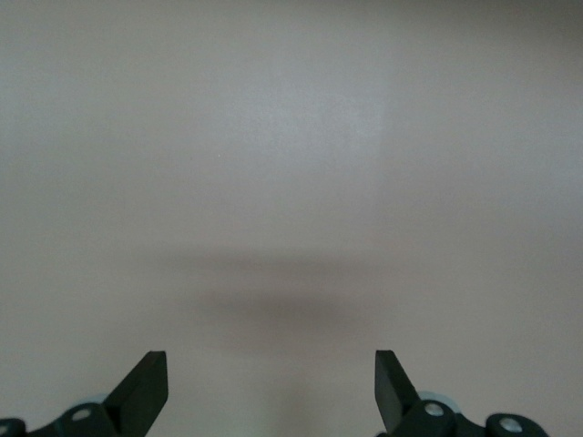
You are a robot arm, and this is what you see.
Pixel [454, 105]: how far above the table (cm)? 0.0 cm.
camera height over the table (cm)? 60.8 cm.
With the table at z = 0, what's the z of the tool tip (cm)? 45.4 cm.
